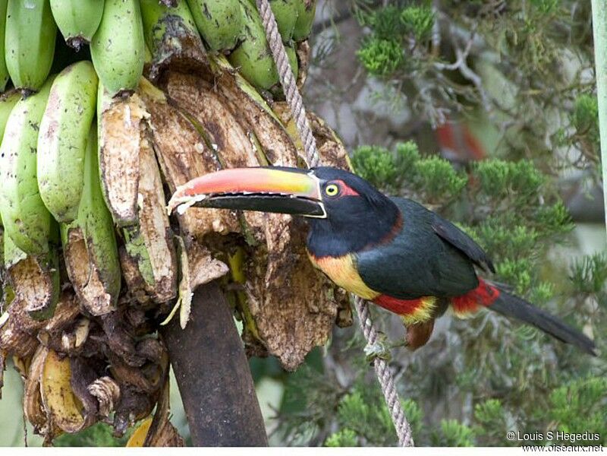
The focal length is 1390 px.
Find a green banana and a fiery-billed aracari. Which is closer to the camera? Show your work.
Green banana: pixel (92, 243), depth ≈ 109.6 cm
Fiery-billed aracari: pixel (375, 246), depth ≈ 132.5 cm
Compare the depths: 109.6 < 132.5
Closer to the camera: green banana
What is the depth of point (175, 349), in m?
1.146
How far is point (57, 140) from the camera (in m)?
1.084
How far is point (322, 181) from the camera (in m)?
1.205
